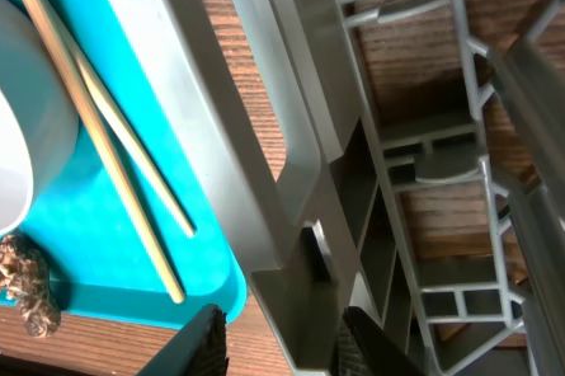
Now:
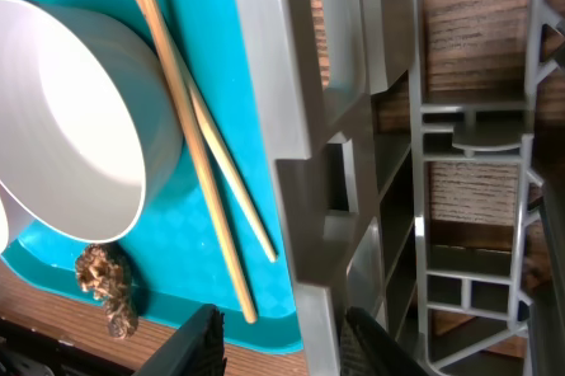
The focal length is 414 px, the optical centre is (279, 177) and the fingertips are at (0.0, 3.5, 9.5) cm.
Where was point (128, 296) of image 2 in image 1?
[46, 291]
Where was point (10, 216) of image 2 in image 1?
out of view
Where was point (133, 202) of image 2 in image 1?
[21, 184]
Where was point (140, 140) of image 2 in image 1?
[17, 117]
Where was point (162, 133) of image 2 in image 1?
[50, 111]
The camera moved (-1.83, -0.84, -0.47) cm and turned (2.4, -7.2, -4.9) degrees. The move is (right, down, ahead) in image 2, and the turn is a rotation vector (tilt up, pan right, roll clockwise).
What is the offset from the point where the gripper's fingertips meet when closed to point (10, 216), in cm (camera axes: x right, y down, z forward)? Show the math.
Match in image 1: out of view, so can't triangulate
Depth by eye ≈ 24.3 cm
Right of the camera ≈ -16.0 cm
Down from the camera ≈ 2.3 cm
Offset = (right, down, depth) - fingertips = (-16.0, 2.3, 24.3) - (0.0, 3.5, 9.5) = (-16.0, -1.2, 14.8) cm
Would the fingertips close on that exact spot? no
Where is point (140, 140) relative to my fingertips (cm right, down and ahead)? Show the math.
Match in image 1: (17, 117)
Lens distortion: small
Without the rotation = (17, 117) rotated by (-2.4, 7.2, 4.9) degrees = (91, 120)
Shift in x = 91 - 140 = -49 px
Pixels from centre = 91 - 279 = -188 px
Depth = (focal length * move right - pixels from centre * move ahead) / shift = (414 * (-1.83) - (-188) * (-0.47)) / (-49) = (-757.62 - 88.36) / (-49) = -845.98 / (-49) = 17.3 cm
Right of the camera = (x - centre x) * depth / focal length = (140 - 279) * 17.3 / 414 = -5.8 cm
Down from the camera = (y - centre y) * depth / focal length = (140 - 177) * 17.3 / 414 = -1.5 cm
Offset = (right, down, depth) - fingertips = (-5.8, -1.5, 17.3) - (0.0, 3.5, 9.5) = (-5.8, -5.0, 7.8) cm
Would the fingertips close on that exact spot? no
